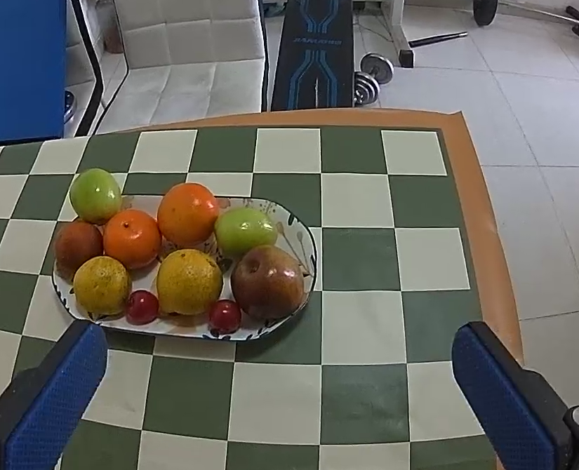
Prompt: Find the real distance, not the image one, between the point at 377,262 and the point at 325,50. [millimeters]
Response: roughly 1328 mm

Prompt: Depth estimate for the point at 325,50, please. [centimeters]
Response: About 154.9 cm.

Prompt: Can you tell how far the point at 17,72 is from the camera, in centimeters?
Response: Close to 89.2 cm.

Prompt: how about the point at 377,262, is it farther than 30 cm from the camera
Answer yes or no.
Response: Yes.

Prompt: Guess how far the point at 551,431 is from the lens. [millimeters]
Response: 67 mm.

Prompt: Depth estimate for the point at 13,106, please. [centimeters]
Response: The point at 13,106 sits about 91.2 cm away.

